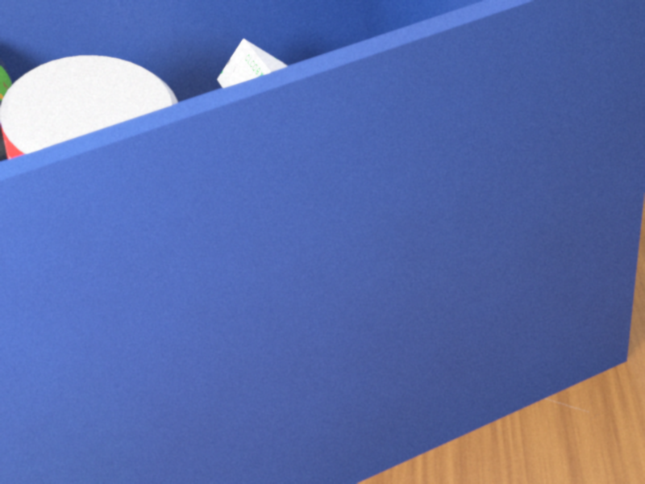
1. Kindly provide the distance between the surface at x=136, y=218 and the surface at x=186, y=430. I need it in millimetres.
around 107 mm
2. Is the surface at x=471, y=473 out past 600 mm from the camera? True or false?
false
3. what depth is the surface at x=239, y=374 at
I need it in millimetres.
around 316 mm
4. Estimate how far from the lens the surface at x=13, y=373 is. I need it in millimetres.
around 275 mm
